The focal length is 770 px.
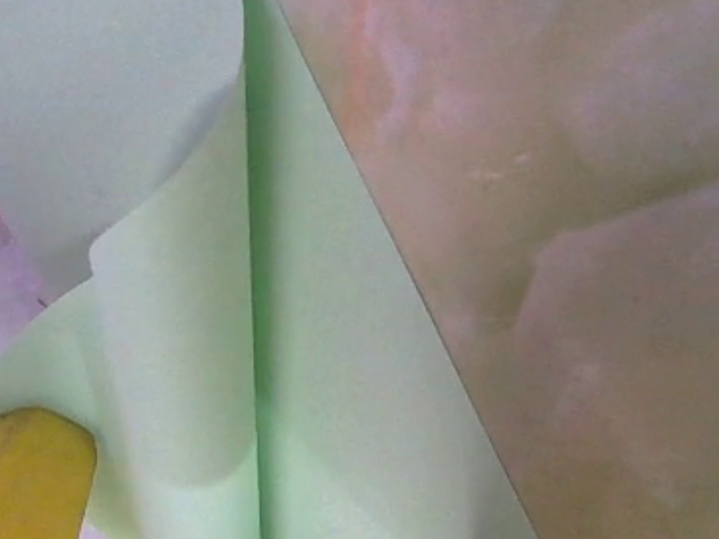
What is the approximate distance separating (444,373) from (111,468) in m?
0.07

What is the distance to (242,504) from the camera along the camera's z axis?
0.12m

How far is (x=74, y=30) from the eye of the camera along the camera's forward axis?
11.7 cm

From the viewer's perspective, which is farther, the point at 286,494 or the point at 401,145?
the point at 286,494

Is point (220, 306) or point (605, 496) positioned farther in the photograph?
point (220, 306)

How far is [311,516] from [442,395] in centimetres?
4.3

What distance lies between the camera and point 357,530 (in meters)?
0.11

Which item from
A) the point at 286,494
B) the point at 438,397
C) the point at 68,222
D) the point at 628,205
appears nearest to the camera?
the point at 628,205

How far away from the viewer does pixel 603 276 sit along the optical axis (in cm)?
6.2

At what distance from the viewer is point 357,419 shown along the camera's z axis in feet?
0.32

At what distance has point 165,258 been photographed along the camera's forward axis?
10.0 cm

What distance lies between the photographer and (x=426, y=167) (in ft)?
0.24

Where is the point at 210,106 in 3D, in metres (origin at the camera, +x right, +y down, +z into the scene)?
(-0.017, -0.020, 0.097)

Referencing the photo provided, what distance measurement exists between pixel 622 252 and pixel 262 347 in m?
0.06

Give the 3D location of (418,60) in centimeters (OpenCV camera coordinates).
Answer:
(0.5, -1.9, 7.0)

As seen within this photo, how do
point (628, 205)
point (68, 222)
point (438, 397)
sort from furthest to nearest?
point (68, 222) > point (438, 397) > point (628, 205)

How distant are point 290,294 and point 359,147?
0.084 feet

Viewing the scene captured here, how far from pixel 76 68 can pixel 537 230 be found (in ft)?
0.27

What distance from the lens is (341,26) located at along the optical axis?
0.07 metres

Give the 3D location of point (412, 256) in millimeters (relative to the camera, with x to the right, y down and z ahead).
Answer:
(6, -1, 79)

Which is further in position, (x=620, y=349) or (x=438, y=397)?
(x=438, y=397)

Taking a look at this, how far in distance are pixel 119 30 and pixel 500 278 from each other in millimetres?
65

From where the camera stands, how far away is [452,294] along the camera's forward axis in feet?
0.25
